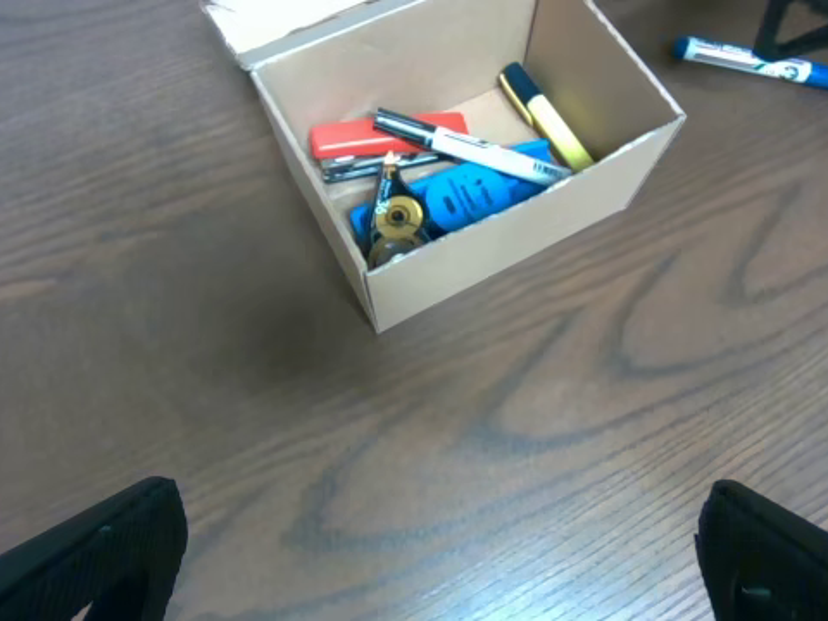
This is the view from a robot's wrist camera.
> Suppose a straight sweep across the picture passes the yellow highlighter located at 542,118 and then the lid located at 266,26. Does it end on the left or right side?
Left.
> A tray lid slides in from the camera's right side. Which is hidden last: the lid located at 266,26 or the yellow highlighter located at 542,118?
The lid.
